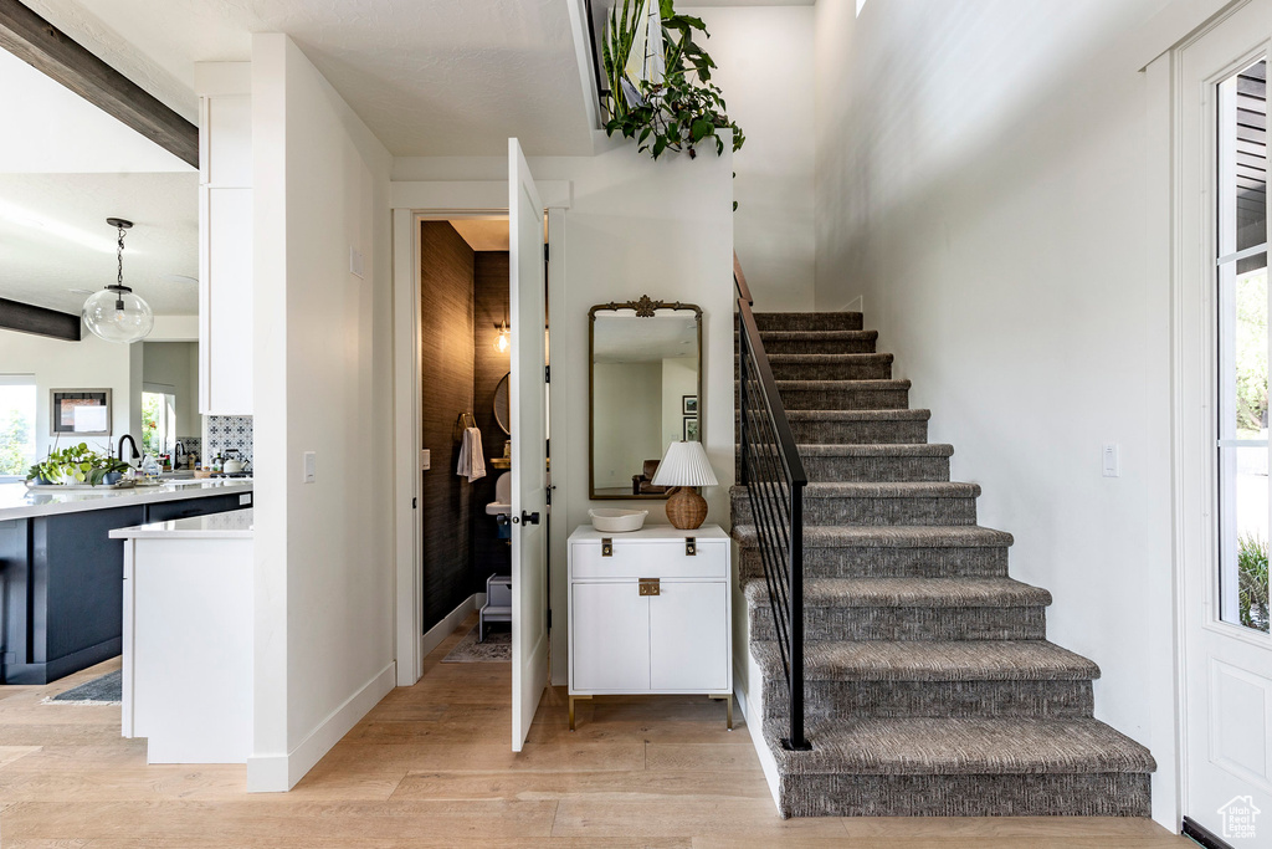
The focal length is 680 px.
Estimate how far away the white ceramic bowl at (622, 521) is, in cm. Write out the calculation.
Opposite edges: (588, 512), (648, 512)
Actual size ≈ 25.2 cm
Size in pixels = 648 − 588 = 60 px
Depth = focal length × actual size / size in pixels = 680 × 25.2 / 60 = 285.6 cm
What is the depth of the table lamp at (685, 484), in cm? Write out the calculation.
Opposite edges: (685, 441), (685, 529)
Actual size ≈ 37.0 cm
Size in pixels = 529 − 441 = 88 px
Depth = focal length × actual size / size in pixels = 680 × 37.0 / 88 = 285.9 cm
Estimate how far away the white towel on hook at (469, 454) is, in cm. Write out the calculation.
Opposite edges: (466, 427), (472, 482)
Actual size ≈ 35.6 cm
Size in pixels = √((472 − 466)² + (482 − 427)²) = 55 px
Depth = focal length × actual size / size in pixels = 680 × 35.6 / 55 = 440.1 cm
